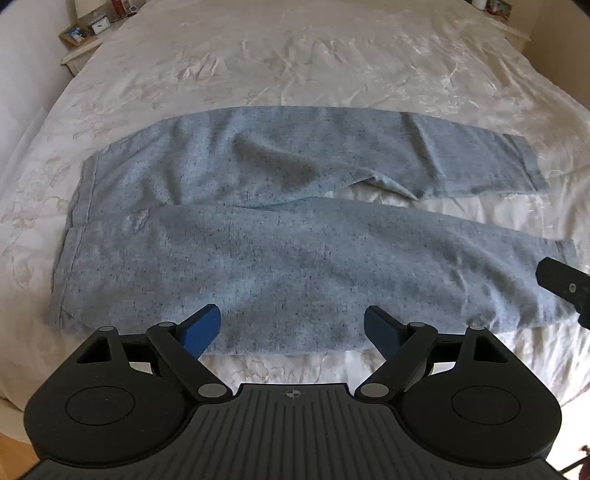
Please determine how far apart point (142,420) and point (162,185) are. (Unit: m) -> The estimated distance from point (162,185) to point (142,420) is 0.352m.
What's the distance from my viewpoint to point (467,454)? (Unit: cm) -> The distance from the camera to point (467,454) is 3.5cm.
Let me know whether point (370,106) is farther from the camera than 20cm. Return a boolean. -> True
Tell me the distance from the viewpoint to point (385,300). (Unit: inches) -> Point (385,300) sits 11.1in from the camera.
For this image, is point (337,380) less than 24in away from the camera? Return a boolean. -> True
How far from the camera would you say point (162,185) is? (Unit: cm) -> From where the picture was taken, point (162,185) is about 34.0cm away.
